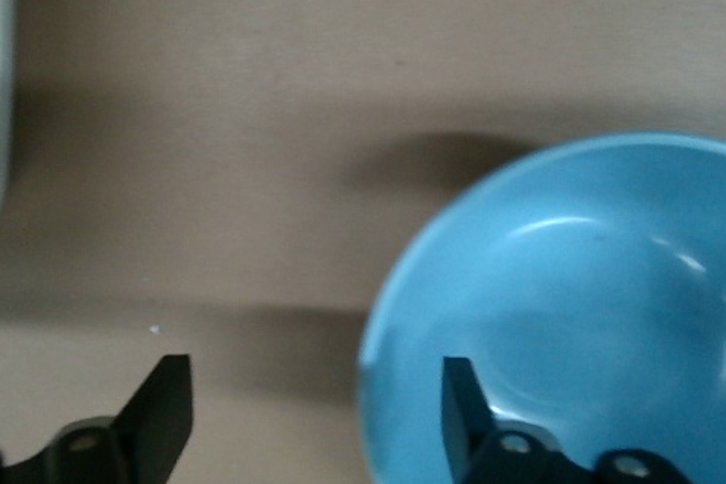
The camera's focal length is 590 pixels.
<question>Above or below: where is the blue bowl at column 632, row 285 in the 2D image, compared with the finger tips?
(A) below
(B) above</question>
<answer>B</answer>
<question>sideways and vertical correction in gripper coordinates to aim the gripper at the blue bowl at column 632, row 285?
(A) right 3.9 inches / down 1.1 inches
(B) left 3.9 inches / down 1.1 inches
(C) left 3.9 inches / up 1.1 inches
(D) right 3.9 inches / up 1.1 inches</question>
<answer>D</answer>
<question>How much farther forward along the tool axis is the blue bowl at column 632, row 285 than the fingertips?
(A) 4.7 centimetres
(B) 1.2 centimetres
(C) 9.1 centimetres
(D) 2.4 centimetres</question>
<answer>D</answer>
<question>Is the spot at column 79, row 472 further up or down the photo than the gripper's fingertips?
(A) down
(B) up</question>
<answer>A</answer>
